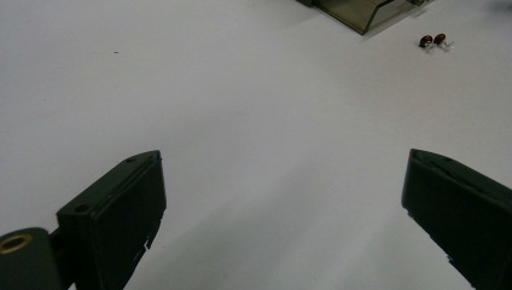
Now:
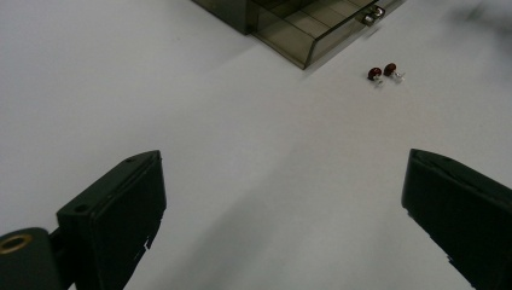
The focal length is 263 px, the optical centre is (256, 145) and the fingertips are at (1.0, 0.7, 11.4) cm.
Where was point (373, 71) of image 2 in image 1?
[425, 38]
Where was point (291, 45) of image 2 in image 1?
[351, 16]
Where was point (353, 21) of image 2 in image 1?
[404, 2]
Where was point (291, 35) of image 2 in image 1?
[352, 8]
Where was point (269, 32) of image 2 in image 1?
[332, 4]
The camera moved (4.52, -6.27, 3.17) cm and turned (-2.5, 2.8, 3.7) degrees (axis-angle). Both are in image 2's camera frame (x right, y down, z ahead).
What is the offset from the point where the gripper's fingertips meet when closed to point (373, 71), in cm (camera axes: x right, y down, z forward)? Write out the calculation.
Match in image 1: (425, 38)
Lens distortion: small
Corrected for the turn = (425, 38) rotated by (2.5, -2.8, -3.7) degrees = (403, 17)
Shift in y = 17 - 71 = -54 px
Pixels from centre = 17 - 145 = -128 px
Depth = (focal length * move down - pixels from centre * move ahead) / shift = (263 * (-6.27) - (-128) * 3.17) / (-54) = (-1649.01 - (-405.76)) / (-54) = -1243.25 / (-54) = 23.0 cm
Right of the camera ~ 10.4 cm
Down from the camera ~ -6.5 cm
Offset = (right, down, depth) - fingertips = (10.4, -6.5, 23.0) - (1.0, 0.7, 11.4) = (9.4, -7.2, 11.6) cm
Would closing now pinch that exact spot? no
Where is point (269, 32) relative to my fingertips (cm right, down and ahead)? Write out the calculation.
Match in image 1: (332, 4)
Lens distortion: small
Corrected for the turn = (332, 4) rotated by (2.5, -2.8, -3.7) degrees = (310, -14)
Shift in y = -14 - 32 = -46 px
Pixels from centre = -14 - 145 = -159 px
Depth = (focal length * move down - pixels from centre * move ahead) / shift = (263 * (-6.27) - (-159) * 3.17) / (-46) = (-1649.01 - (-504.03)) / (-46) = -1144.98 / (-46) = 24.9 cm
Right of the camera = (x - centre x) * depth / focal length = (269 - 256) * 24.9 / 263 = 1.2 cm
Down from the camera = (y - centre y) * depth / focal length = (32 - 145) * 24.9 / 263 = -10.7 cm
Offset = (right, down, depth) - fingertips = (1.2, -10.7, 24.9) - (1.0, 0.7, 11.4) = (0.2, -11.4, 13.5) cm
Would closing now pinch that exact spot? no
